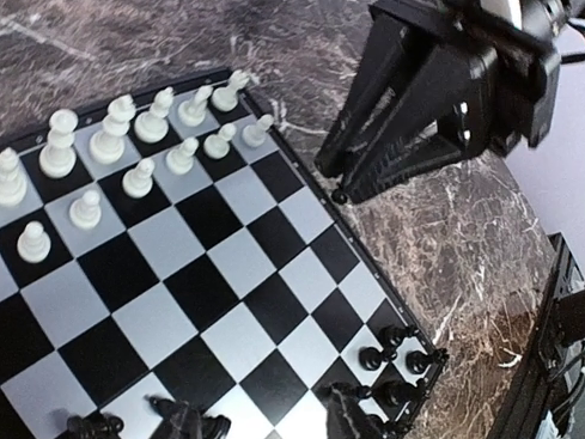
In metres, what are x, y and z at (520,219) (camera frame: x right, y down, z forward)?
(0.328, 0.003, 0.529)

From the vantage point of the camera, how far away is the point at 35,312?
0.506ft

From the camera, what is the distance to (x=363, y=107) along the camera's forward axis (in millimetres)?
176

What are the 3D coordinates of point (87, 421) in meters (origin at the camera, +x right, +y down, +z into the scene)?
(-0.085, 0.088, 0.146)

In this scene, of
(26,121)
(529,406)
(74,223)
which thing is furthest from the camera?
(529,406)

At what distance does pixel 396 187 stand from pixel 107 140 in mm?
264

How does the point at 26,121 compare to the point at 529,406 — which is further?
the point at 529,406

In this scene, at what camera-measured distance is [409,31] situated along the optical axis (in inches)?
6.52

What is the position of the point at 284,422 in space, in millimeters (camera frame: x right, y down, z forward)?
(-3, 108, 200)

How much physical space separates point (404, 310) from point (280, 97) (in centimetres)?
19.7

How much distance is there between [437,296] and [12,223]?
32.3 cm

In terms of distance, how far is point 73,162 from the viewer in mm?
188

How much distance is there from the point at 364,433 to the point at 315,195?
0.217m

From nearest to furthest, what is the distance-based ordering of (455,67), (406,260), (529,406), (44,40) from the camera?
1. (455,67)
2. (44,40)
3. (406,260)
4. (529,406)

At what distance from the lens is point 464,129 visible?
17.5cm

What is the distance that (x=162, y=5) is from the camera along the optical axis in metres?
0.305

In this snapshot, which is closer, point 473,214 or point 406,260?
point 406,260

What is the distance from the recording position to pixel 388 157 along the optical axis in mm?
170

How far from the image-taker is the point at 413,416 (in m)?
0.251

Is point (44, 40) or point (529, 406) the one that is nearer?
point (44, 40)

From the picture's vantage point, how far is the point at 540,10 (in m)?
0.157

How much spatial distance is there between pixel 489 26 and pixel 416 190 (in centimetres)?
25.1

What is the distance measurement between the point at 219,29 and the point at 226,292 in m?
0.238
